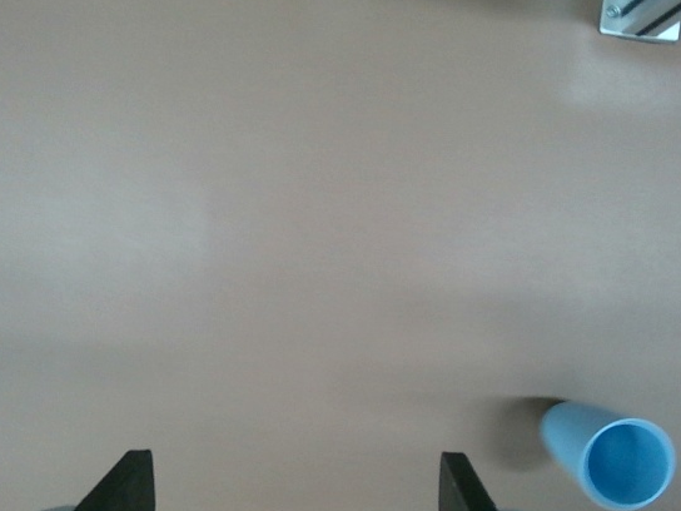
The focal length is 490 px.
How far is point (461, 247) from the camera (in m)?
0.491
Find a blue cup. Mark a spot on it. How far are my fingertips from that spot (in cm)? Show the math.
Where the fingertips would meet: pixel (296, 480), depth: about 16.4 cm
Blue cup: pixel (619, 455), depth: about 46.3 cm
Forward = object depth - fingertip depth = 46.3 - 16.4 = 29.9 cm
Right of the fingertips: about 29.2 cm
Down from the fingertips: about 9.0 cm
Straight-line distance = sqrt(forward^2 + right^2 + down^2) = sqrt(29.9^2 + 29.2^2 + 9.0^2) = 42.8 cm
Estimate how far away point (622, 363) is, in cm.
50.4
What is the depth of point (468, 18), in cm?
47.7
